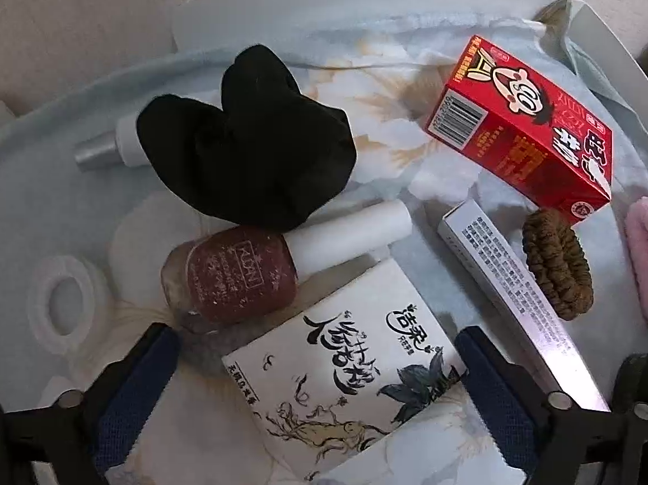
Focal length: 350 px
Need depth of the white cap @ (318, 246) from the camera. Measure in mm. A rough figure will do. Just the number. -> 100
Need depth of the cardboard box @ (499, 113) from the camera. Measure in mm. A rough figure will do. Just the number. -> 102
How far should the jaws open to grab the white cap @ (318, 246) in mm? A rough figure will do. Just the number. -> 13
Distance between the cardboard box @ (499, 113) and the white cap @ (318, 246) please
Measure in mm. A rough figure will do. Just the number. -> 78
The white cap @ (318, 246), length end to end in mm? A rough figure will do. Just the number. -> 39
